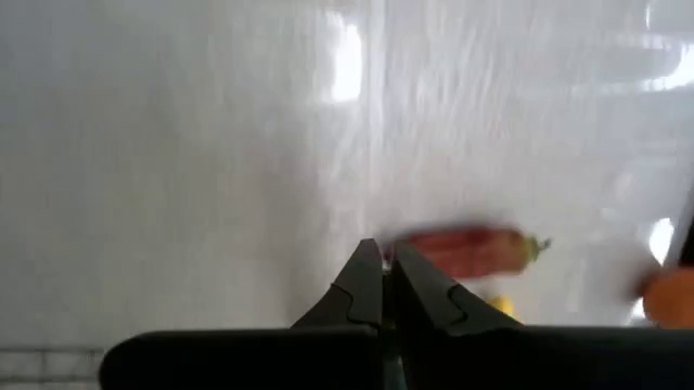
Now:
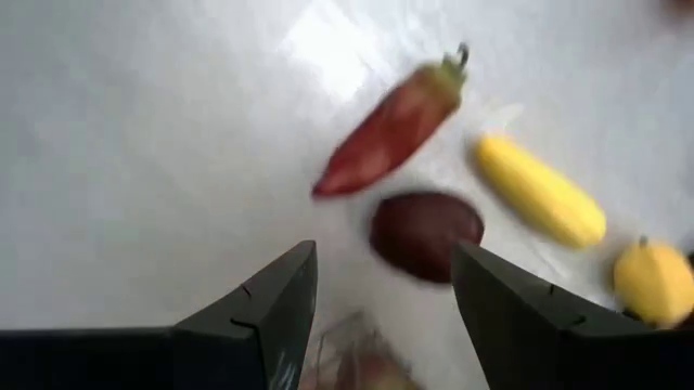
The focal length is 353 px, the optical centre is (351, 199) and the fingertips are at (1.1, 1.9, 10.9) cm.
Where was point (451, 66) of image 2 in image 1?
[535, 246]
